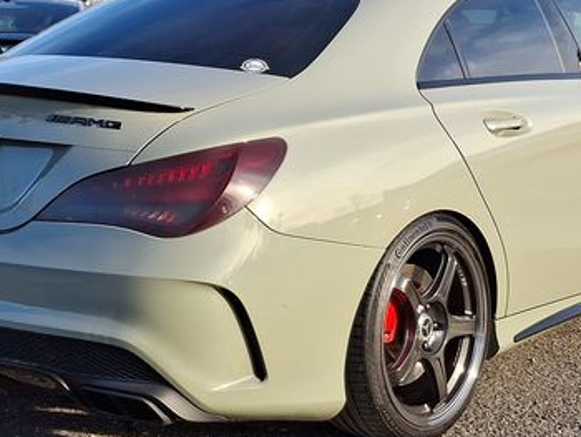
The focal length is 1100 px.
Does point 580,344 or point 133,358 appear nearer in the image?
point 133,358

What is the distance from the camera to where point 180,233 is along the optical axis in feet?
9.29

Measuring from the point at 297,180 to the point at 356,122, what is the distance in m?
0.35

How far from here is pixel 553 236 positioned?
394cm

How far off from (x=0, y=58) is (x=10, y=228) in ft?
3.35

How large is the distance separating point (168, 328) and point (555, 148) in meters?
1.76

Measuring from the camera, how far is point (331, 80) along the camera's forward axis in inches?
131

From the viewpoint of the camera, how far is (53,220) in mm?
2924

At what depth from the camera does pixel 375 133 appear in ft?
10.7

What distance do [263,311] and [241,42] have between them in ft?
3.27

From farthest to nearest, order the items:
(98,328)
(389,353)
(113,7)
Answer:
(113,7) → (389,353) → (98,328)

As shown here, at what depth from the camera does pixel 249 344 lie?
296cm

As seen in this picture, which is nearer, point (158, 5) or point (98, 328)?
point (98, 328)

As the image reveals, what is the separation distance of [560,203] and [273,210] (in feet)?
4.76

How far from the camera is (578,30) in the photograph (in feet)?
14.6

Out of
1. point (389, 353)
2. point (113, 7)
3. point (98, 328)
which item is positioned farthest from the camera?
point (113, 7)

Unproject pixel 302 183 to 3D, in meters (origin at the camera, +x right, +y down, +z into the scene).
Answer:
(0.03, -0.10, 3.01)

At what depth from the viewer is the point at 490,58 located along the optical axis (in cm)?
395

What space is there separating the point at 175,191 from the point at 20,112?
21.4 inches

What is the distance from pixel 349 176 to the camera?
314 cm

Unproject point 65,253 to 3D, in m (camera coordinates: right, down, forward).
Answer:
(-0.59, 0.09, 2.88)

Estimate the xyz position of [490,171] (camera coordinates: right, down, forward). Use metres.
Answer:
(0.66, -0.15, 3.62)
